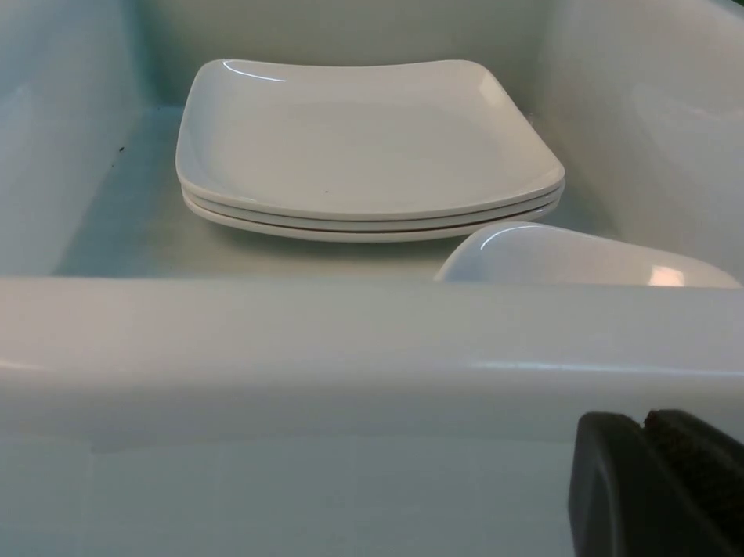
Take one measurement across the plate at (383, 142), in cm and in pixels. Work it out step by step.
Physical size ≈ 23.9 cm
Opposite edges: (178, 140), (542, 141)
Size in pixels = √((542 - 178)² + (141 - 140)²) = 364 px
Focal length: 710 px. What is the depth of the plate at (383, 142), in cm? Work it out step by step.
Distance from the camera = focal length × physical size / size in pixels = 710 × 23.9 / 364 = 46.6 cm
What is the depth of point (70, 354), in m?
0.127
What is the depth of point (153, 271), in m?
0.401
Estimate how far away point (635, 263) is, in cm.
32.4
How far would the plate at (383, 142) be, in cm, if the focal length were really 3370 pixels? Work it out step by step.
Distance from the camera = focal length × physical size / size in pixels = 3370 × 23.9 / 364 = 221.3 cm
